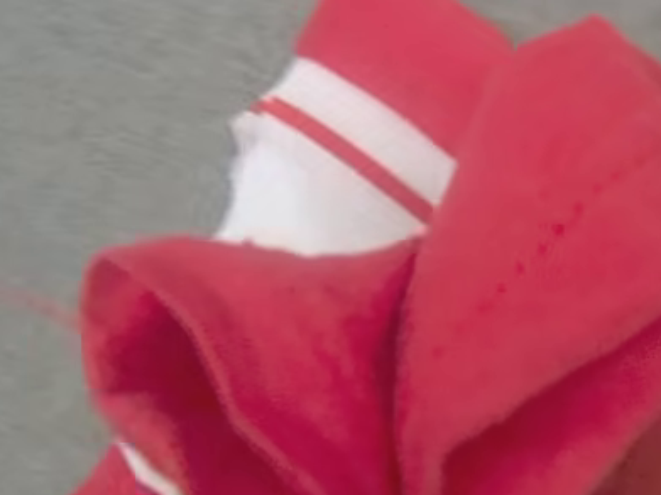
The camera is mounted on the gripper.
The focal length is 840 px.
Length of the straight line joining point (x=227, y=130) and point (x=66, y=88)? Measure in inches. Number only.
1.8
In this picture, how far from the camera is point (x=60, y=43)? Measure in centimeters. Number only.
21.2
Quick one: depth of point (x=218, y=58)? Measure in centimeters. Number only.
19.6
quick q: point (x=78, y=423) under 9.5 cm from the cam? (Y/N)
N
